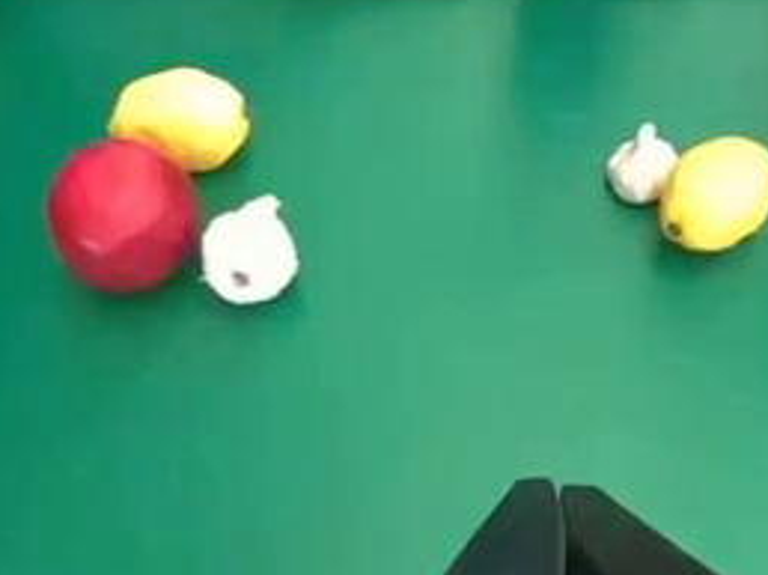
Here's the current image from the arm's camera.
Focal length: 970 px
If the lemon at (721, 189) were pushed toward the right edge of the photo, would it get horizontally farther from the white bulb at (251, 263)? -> yes
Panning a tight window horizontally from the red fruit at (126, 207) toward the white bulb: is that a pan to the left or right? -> right
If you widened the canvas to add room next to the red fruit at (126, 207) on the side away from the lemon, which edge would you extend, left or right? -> left
